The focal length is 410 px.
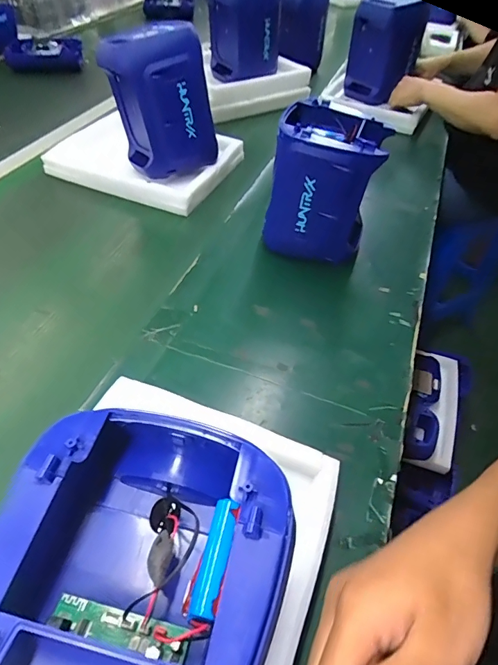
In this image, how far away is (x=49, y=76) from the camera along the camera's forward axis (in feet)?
4.746

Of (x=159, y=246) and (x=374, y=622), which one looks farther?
(x=159, y=246)

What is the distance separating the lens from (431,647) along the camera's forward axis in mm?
214

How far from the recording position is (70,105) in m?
1.468

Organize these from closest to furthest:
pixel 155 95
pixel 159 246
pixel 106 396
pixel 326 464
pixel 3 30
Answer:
pixel 326 464
pixel 106 396
pixel 155 95
pixel 159 246
pixel 3 30

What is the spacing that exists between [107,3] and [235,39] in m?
1.486

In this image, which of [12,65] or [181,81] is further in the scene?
[12,65]

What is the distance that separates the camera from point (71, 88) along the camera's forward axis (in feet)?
4.815

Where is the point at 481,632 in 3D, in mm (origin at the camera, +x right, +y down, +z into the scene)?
(124, 160, 220)

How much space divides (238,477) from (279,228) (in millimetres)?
549

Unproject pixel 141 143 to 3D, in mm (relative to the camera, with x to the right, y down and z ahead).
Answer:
(-231, -407, 885)

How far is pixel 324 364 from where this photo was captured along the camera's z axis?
60.7 centimetres

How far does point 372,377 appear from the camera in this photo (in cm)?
59.2

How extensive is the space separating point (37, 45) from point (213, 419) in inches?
62.40

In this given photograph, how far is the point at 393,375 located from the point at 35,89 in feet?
5.128

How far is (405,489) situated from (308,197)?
2.528ft

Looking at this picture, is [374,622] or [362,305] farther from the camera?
[362,305]

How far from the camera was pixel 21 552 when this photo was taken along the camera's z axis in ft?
0.742

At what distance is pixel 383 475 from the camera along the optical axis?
19.73 inches

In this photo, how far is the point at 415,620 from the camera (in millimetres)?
222

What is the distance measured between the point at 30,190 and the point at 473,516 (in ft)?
3.255

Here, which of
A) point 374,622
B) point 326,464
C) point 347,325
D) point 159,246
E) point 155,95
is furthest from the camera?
point 159,246

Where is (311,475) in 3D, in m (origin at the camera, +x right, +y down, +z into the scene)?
(0.072, 0.165, 0.474)
